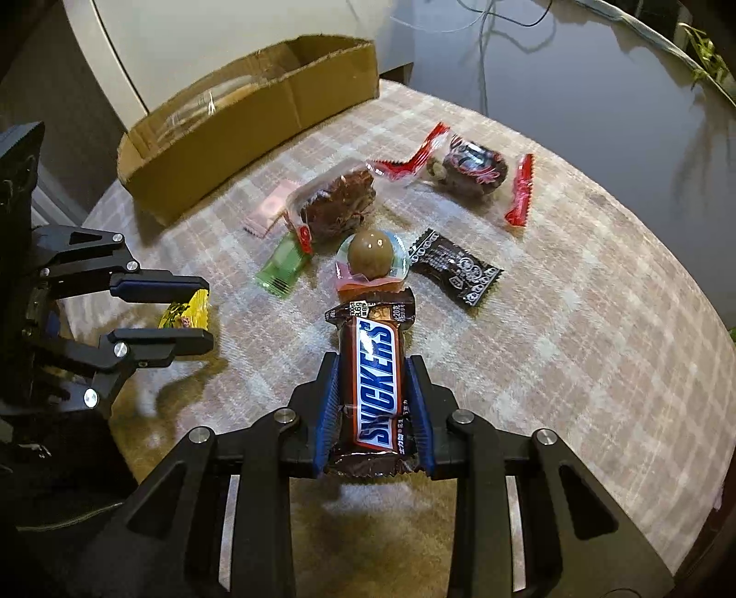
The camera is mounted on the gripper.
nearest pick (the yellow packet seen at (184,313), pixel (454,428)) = pixel (454,428)
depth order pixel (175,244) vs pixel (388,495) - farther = pixel (175,244)
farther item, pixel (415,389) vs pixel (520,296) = pixel (520,296)
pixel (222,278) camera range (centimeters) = 16
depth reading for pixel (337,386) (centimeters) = 11
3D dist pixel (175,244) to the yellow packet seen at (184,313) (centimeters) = 9
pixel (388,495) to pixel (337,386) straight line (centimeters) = 6
